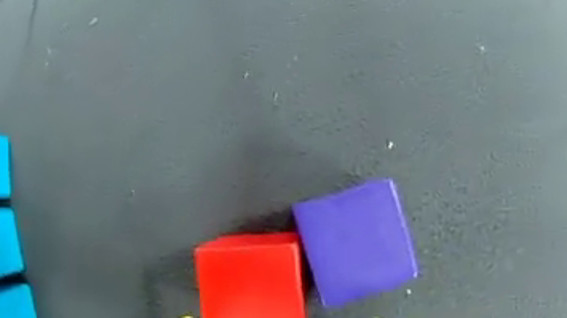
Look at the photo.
A tool is carried from the red cube at (x=246, y=274) straight over to the purple cube at (x=356, y=242). Does it head left or right in the picture?
[A] left
[B] right
[B] right
In a pixel editor, which arrow, left or right, would you hold to drag a marker placed on the red cube at (x=246, y=274) over to the purple cube at (x=356, y=242)?
[A] left
[B] right
[B] right
